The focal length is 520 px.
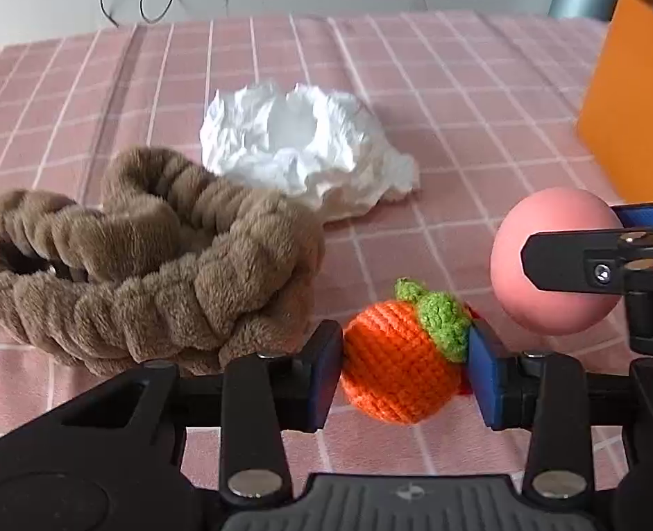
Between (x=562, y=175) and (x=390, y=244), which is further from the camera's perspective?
(x=562, y=175)

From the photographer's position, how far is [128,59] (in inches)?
15.85

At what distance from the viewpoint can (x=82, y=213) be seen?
0.178 m

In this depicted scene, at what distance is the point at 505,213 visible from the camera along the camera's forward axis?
0.281 metres

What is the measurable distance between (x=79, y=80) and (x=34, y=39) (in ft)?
4.253

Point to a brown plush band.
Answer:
(143,275)

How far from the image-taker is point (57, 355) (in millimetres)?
186

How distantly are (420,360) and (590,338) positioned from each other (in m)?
0.143

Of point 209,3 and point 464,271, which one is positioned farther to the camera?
point 209,3

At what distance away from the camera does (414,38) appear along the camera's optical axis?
43.3 centimetres

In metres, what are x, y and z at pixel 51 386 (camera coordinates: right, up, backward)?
(-0.123, -0.056, -0.202)

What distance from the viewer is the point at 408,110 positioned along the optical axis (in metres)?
0.350

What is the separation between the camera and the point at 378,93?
1.195ft

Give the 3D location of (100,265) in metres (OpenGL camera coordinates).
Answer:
(-0.083, -0.002, -0.176)

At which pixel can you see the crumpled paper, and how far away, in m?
[302,148], 0.273 m

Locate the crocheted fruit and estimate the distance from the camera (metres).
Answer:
[399, 371], 0.125 metres

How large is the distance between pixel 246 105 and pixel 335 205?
88 mm

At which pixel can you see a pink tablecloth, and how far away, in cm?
(476, 78), 38.4 cm

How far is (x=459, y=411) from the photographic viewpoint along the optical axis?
20.1 cm

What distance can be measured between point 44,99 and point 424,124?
0.305m

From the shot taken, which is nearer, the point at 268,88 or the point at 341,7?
the point at 268,88
